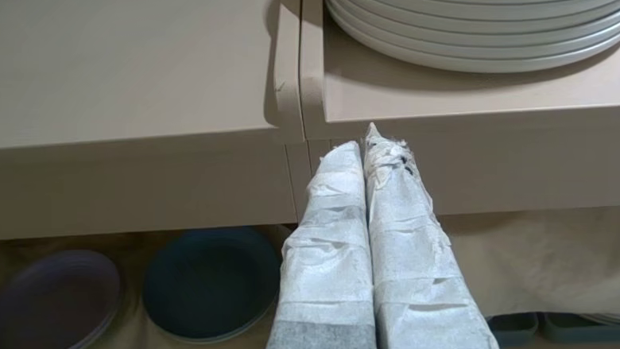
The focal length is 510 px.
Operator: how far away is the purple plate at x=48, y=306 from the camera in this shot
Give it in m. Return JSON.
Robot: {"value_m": 0.734}
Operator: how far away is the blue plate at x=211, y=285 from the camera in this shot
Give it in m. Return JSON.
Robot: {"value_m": 0.724}
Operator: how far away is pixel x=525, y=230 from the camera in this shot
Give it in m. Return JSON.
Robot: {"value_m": 0.548}
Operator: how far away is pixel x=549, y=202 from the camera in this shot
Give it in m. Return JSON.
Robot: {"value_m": 0.367}
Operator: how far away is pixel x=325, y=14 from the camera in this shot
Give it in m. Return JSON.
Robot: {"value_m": 0.402}
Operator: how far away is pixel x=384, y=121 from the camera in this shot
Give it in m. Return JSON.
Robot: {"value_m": 0.317}
